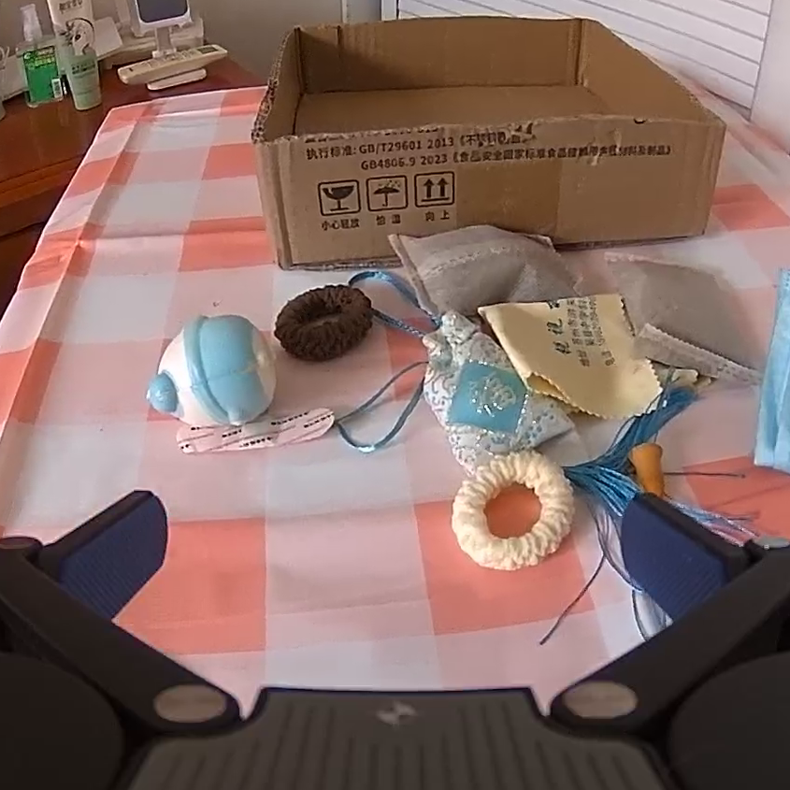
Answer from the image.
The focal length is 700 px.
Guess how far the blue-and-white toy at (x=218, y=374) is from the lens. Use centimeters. Approx. 26.4 centimeters
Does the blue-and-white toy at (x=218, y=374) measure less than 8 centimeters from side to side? Yes
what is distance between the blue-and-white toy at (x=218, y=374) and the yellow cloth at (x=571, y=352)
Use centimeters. Approx. 15.8 centimeters
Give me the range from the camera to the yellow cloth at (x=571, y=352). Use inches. Approx. 12.4 inches
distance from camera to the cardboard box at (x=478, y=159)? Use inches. Approx. 13.4 inches
